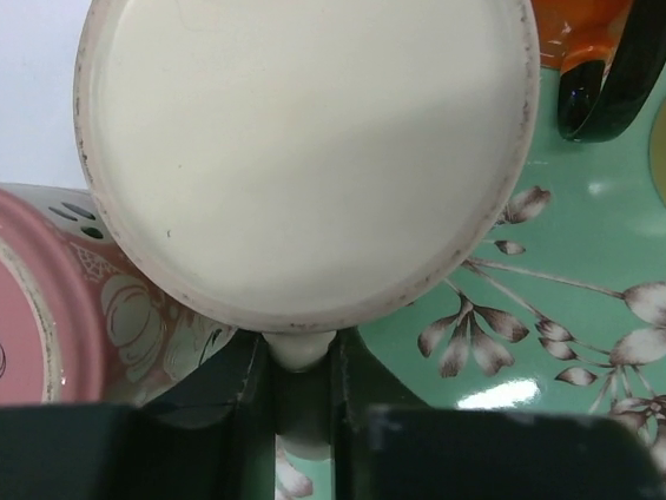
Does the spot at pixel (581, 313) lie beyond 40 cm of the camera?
No
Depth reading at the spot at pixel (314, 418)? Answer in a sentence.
The spot at pixel (314, 418) lies at roughly 11.9 cm from the camera.
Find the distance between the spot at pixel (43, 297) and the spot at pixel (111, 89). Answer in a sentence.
The estimated distance from the spot at pixel (111, 89) to the spot at pixel (43, 297) is 5.0 cm.
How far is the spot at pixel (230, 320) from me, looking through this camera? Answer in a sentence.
The spot at pixel (230, 320) appears at a camera distance of 10.3 cm.
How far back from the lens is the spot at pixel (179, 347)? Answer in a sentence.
The range from the camera to the spot at pixel (179, 347) is 14.4 cm.
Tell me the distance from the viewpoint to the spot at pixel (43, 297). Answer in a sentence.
The spot at pixel (43, 297) lies at roughly 10.3 cm from the camera.
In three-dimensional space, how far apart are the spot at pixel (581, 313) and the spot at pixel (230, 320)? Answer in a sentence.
Between the spot at pixel (581, 313) and the spot at pixel (230, 320), the distance is 15.4 cm.
